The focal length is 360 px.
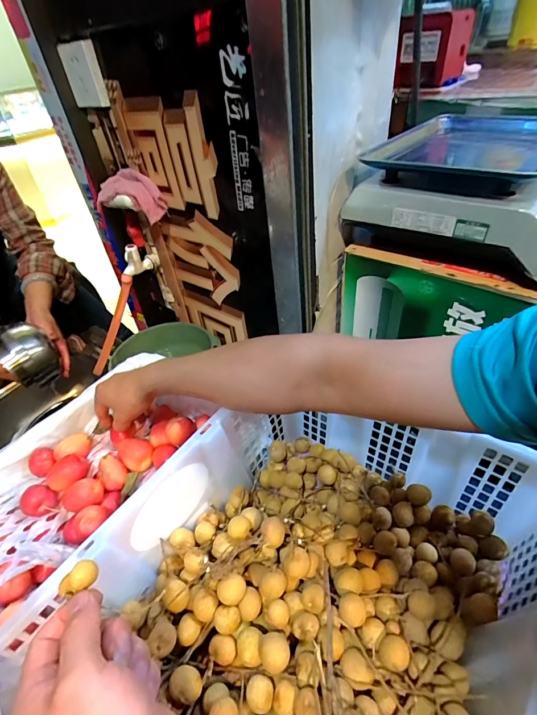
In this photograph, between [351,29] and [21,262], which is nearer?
[351,29]

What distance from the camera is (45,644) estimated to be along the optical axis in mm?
233

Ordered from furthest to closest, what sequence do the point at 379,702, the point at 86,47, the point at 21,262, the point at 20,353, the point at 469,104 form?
the point at 21,262, the point at 20,353, the point at 469,104, the point at 86,47, the point at 379,702

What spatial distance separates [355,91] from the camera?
1.628 feet

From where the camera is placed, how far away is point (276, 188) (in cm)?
47.5

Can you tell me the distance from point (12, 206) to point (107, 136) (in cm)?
38.9

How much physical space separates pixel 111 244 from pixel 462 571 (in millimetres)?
905

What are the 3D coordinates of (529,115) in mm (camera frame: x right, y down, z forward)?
(459, -427, 639)

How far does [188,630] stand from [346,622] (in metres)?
0.151

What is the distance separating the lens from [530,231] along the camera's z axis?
1.385 feet

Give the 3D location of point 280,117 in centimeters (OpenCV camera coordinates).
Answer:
(1.4, -28.1, 42.4)

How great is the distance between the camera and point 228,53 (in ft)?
1.517

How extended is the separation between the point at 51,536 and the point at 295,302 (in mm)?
469

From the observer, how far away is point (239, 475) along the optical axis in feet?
1.612

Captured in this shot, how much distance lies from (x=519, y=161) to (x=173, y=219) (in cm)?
65.5

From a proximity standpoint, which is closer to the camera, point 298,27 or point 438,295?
point 298,27

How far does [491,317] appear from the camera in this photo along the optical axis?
0.499m

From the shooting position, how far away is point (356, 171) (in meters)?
0.591

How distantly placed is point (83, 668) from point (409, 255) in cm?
58.6

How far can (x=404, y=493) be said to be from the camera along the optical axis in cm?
45.6

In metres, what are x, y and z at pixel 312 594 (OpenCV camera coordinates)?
(0.043, 0.231, 0.353)

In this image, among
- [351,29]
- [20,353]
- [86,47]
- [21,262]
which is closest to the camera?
[351,29]

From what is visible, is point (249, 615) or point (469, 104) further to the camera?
point (469, 104)
